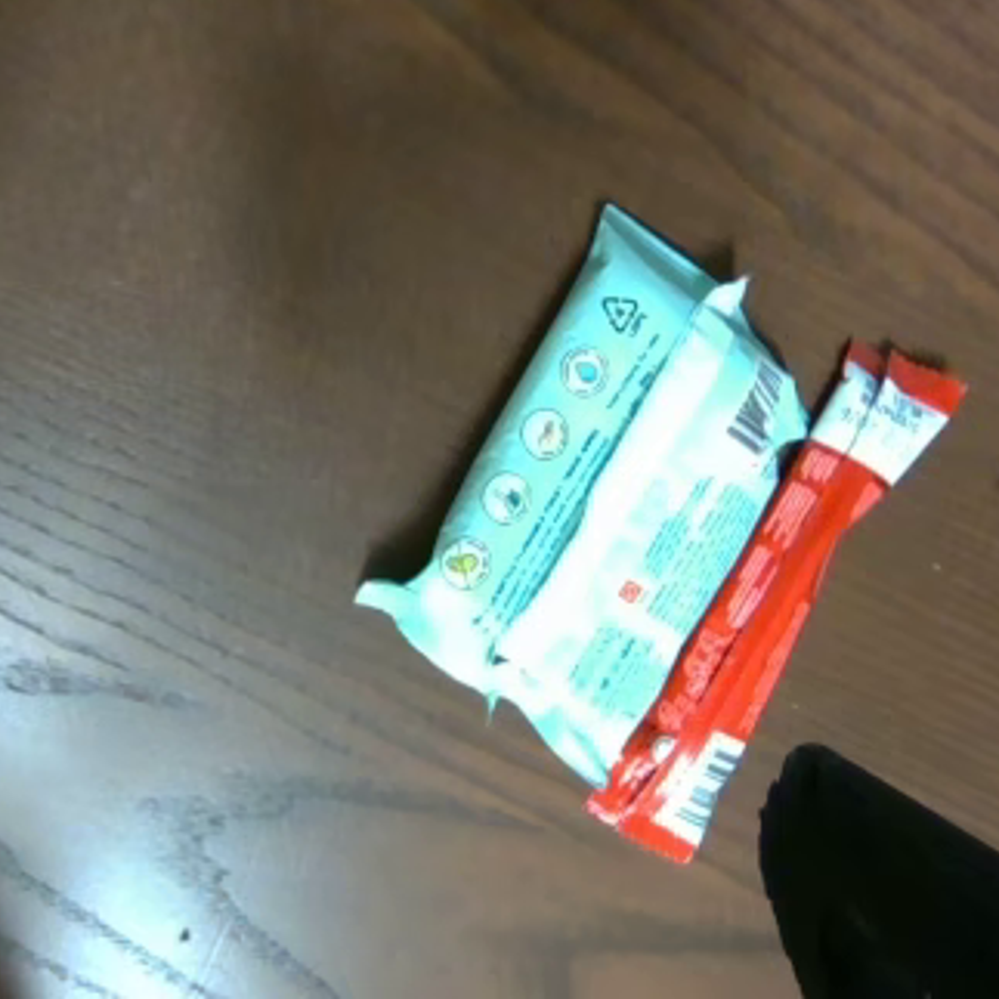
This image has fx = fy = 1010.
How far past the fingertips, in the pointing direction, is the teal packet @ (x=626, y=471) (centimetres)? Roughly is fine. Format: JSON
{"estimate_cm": 15}

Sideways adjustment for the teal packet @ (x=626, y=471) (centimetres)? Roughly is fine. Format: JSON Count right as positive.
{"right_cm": 7}

